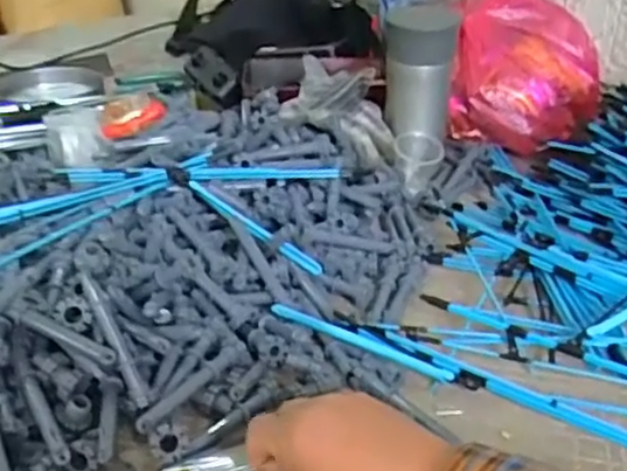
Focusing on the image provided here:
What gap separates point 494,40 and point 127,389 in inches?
22.97

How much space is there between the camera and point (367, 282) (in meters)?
0.633

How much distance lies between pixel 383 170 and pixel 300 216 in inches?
4.96

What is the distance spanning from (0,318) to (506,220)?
453mm

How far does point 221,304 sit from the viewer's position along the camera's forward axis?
56.1 centimetres

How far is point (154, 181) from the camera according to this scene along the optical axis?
647mm

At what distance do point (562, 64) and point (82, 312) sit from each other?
59.3cm

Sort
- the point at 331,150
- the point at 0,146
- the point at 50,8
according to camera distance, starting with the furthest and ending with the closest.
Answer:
the point at 50,8 > the point at 0,146 > the point at 331,150

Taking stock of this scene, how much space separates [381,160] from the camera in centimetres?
75.4

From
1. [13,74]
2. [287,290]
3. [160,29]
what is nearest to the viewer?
[287,290]

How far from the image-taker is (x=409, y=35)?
0.738 m

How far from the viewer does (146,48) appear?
1.163 meters

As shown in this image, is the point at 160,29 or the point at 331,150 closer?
the point at 331,150

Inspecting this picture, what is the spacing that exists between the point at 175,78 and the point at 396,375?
598 mm

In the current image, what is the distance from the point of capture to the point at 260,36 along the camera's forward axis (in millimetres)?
1034

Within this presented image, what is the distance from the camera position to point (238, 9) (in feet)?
3.578

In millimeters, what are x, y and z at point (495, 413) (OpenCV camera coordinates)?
(126, 123, 510)

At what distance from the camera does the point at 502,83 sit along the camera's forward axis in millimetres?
810

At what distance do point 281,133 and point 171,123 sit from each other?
0.117 m

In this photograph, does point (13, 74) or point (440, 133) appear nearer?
point (440, 133)

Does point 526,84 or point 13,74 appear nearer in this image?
point 526,84

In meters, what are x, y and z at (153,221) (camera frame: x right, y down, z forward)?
(-0.132, -0.011, 0.617)

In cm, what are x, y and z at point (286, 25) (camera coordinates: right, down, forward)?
(-3.6, -28.3, 101.2)
